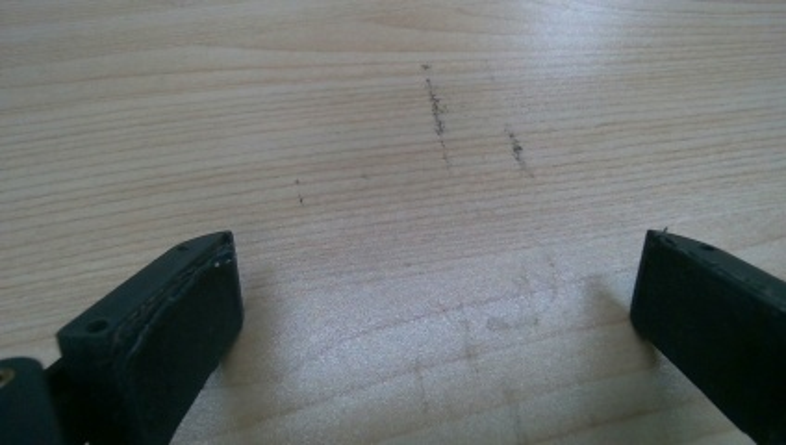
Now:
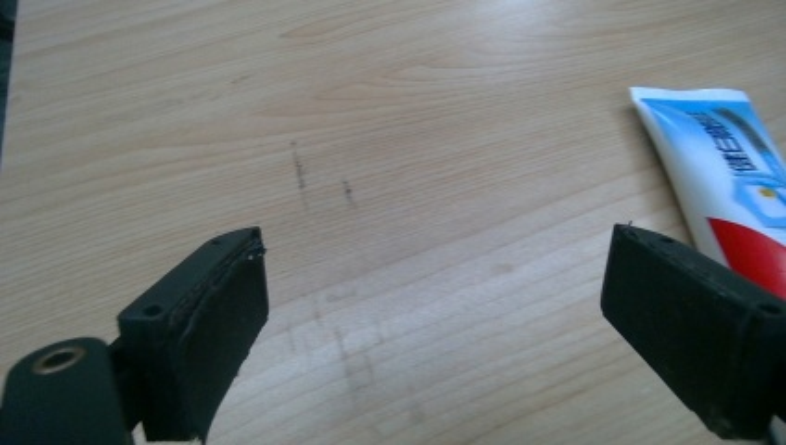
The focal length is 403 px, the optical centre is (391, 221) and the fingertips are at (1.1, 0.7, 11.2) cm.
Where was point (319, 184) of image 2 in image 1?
[469, 131]
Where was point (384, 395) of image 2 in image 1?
out of view
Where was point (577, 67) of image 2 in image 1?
out of view
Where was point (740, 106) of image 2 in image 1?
out of view
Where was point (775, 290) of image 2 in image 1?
out of view
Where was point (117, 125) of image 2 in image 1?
[159, 9]
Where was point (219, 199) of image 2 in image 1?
[305, 131]
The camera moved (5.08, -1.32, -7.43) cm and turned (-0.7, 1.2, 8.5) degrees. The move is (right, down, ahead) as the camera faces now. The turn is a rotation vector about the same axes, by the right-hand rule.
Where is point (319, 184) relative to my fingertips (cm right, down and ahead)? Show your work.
Match in image 1: (469, 131)
Lens distortion: small
With the camera's turn undone = (469, 131) rotated by (0.7, -1.2, -8.5) degrees = (446, 116)
Shift in x = 446 - 319 = 127 px
Pixels from centre = 446 - 391 = 55 px
Depth = (focal length · move right - pixels from centre · move ahead) / shift = (403 · 5.08 - 55 · (-7.43)) / 127 = (2047.24 - (-408.65)) / 127 = 2455.89 / 127 = 19.3 cm
Right of the camera = (x - centre x) · depth / focal length = (319 - 391) · 19.3 / 403 = -3.4 cm
Down from the camera = (y - centre y) · depth / focal length = (184 - 221) · 19.3 / 403 = -1.8 cm
Offset = (right, down, depth) - fingertips = (-3.4, -1.8, 19.3) - (1.1, 0.7, 11.2) = (-4.5, -2.5, 8.1) cm
Between the fingers? no
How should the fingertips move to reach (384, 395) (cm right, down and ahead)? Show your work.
Match in image 1: out of view, so can't triangulate
Depth by eye ≈ 15.1 cm
Right of the camera = (x - centre x) · depth / focal length = (384 - 391) · 15.1 / 403 = -0.3 cm
Down from the camera = (y - centre y) · depth / focal length = (395 - 221) · 15.1 / 403 = 6.5 cm
Offset = (right, down, depth) - fingertips = (-0.3, 6.5, 15.1) - (1.1, 0.7, 11.2) = (-1.4, 5.8, 3.9) cm
Between the fingers? no
